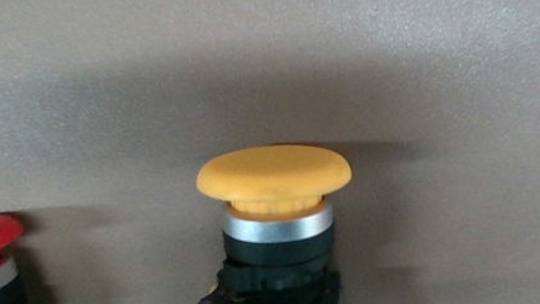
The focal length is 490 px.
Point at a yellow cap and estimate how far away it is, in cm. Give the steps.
Pixel: (282, 180)
Opposite edges: (197, 181), (349, 181)
Apparent size = 349 - 197 = 152 px
Real size ≈ 3.9 cm
Depth = focal length · real size / apparent size = 490 · 3.9 / 152 = 12.6 cm
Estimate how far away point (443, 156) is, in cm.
14.3
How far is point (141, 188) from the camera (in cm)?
15.0
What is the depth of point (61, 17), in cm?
13.9
